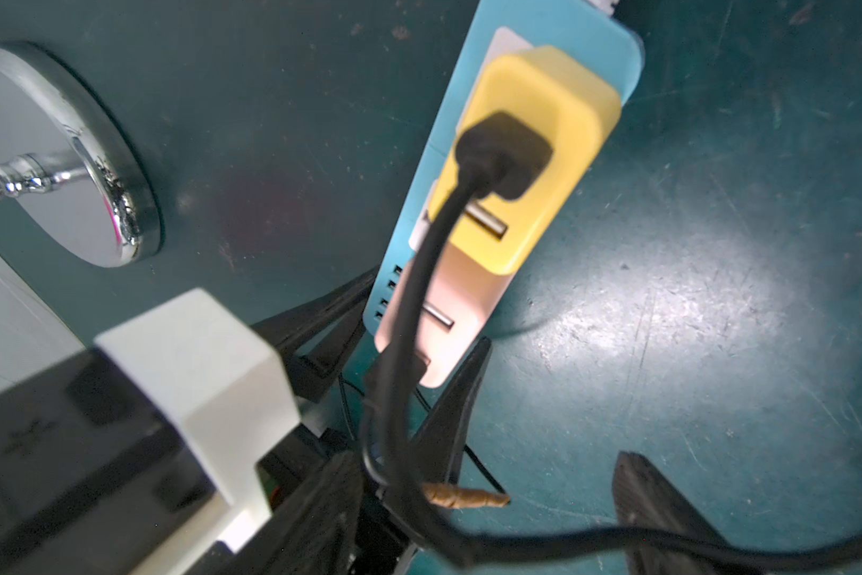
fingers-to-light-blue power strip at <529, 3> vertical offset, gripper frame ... 106mm up
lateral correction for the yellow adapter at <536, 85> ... right
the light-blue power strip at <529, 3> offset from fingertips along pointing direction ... 52mm
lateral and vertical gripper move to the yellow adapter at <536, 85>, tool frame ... 14mm right, then 87mm up
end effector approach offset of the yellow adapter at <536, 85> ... 28mm
